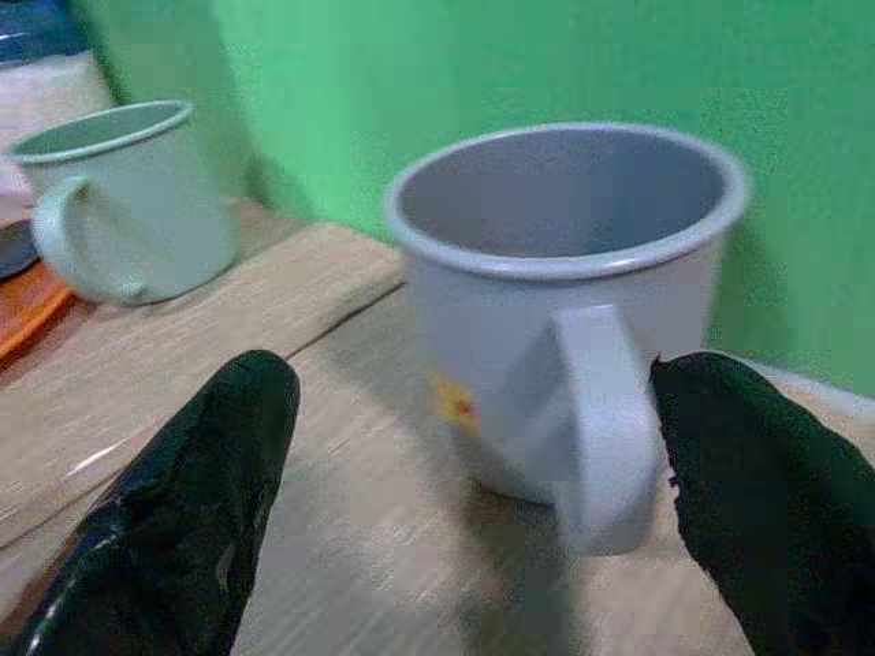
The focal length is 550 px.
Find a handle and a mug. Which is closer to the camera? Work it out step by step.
Handle: pixel (56, 217), depth ≈ 24.1 cm
Mug: pixel (134, 226), depth ≈ 27.0 cm
Comparison: 24.1 < 27.0
Closer: handle
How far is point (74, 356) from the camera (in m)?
0.280
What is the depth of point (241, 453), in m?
0.076
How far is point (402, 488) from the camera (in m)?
0.199
